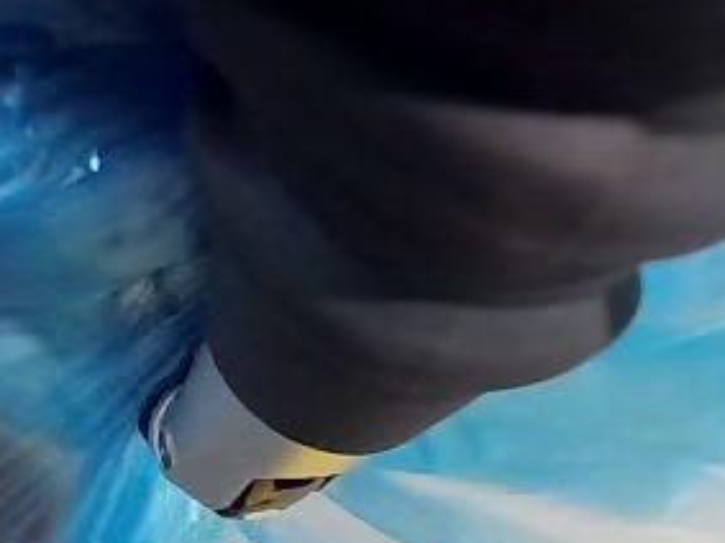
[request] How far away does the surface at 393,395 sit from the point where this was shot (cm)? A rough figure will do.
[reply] 9 cm, roughly.
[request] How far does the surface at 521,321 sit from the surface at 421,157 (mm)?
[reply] 25 mm
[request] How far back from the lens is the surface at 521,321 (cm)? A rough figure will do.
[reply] It's about 8 cm away.
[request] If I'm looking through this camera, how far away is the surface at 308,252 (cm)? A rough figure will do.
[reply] Around 8 cm.
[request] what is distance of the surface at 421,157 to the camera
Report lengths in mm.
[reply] 66 mm.
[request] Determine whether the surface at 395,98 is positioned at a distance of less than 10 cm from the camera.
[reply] Yes.
